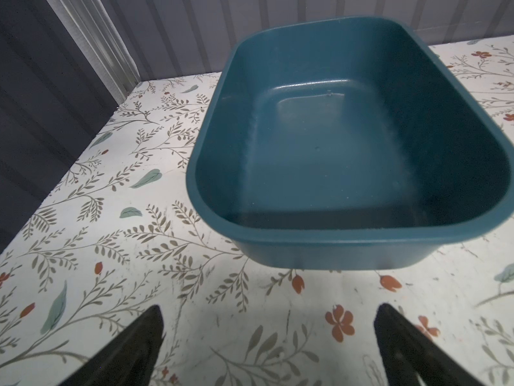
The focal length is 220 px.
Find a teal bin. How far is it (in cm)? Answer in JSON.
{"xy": [353, 165], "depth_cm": 18.9}
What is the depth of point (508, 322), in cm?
11.6
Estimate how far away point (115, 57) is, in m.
0.369
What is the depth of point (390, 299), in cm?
13.0
